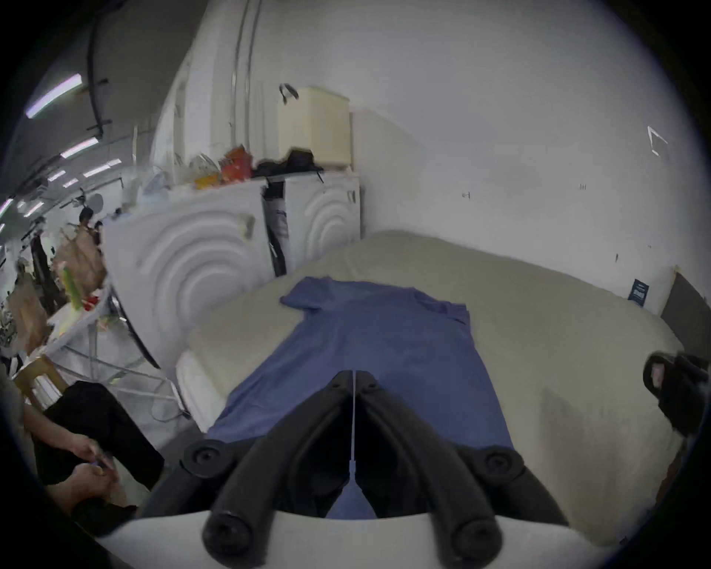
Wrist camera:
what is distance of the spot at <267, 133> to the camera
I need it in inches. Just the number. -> 49.8
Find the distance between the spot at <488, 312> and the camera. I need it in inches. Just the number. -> 18.4
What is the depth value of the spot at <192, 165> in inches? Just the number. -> 26.9
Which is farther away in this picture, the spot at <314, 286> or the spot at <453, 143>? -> spot at <453, 143>
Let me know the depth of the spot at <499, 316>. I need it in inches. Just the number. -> 17.6
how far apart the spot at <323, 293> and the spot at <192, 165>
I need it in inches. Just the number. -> 36.0
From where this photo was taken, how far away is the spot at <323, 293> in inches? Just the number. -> 22.1
